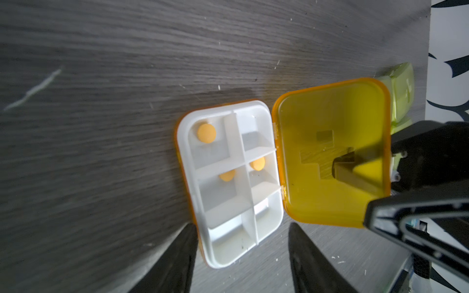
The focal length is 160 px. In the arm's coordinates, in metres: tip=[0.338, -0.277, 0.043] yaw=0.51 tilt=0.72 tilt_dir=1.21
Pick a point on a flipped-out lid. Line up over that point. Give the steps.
Flipped-out lid: pixel (334, 128)
Where the gripper would land: (229, 226)
Offset right in the picture ≈ 0.058 m
Offset up in the picture ≈ 0.057 m
Picture right, in the arm's axes = (cos(yaw), sin(yaw)) = (cos(0.51), sin(0.51)) = (0.873, 0.488)
Picture up, in the arm's axes = (-sin(yaw), cos(yaw)) = (-0.488, 0.873)
Move = offset right · picture right + offset up · picture up = 0.058 · (0.873, 0.488) + 0.057 · (-0.488, 0.873) = (0.023, 0.078) m
Target = tip + move = (0.338, -0.277) + (0.023, 0.078) = (0.361, -0.199) m
Distance to move = √(0.023² + 0.078²) = 0.081 m
Lined up before the move (within 0.02 m)? 0.081 ≥ 0.02, so no
